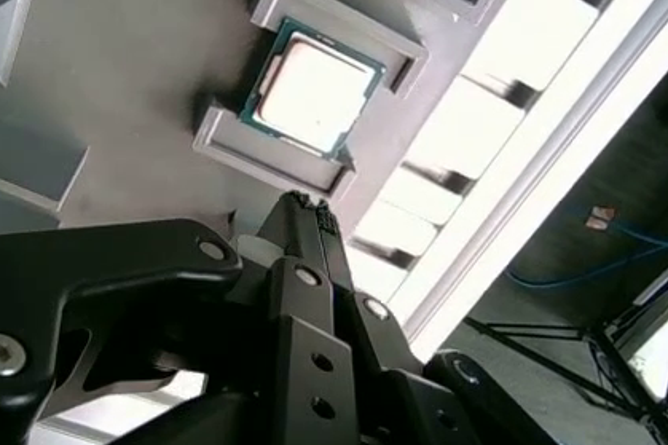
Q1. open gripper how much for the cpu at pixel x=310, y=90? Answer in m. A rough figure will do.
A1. About 0.04 metres, judging by the image.

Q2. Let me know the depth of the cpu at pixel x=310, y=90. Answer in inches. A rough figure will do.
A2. I'd say 8 inches.

